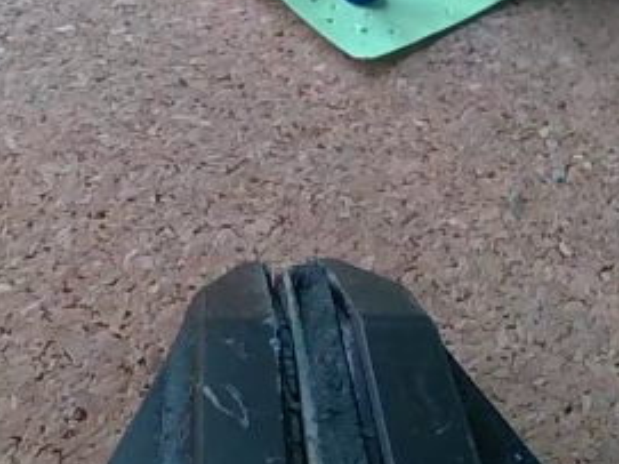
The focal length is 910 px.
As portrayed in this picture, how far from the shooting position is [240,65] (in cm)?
14.6

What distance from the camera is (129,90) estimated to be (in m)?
0.138

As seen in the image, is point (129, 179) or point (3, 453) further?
point (129, 179)

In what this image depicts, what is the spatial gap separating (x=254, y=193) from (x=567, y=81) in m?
0.062

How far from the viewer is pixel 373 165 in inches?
5.28

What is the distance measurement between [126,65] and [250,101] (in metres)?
0.021

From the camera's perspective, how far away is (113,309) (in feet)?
0.359

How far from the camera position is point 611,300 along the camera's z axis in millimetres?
123

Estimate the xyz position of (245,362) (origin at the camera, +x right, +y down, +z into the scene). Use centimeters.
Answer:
(-0.6, 1.1, 7.9)

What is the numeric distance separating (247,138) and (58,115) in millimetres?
29

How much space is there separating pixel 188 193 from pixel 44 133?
0.024 meters

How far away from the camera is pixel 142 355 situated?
105 millimetres

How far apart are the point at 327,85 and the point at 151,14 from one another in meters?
0.033

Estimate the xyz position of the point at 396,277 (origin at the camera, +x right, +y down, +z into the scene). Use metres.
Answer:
(0.011, 0.006, 0.120)

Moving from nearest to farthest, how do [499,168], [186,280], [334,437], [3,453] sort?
[334,437], [3,453], [186,280], [499,168]

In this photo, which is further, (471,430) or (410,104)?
(410,104)

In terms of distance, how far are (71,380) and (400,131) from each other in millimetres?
65

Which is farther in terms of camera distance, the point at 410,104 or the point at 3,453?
the point at 410,104

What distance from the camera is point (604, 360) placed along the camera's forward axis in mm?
116

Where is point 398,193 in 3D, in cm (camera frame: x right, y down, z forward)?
(1.2, -0.6, 13.1)

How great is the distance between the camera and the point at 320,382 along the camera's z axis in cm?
7.7

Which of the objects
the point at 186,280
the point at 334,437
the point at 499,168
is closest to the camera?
the point at 334,437

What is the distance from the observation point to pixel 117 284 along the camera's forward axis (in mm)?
112
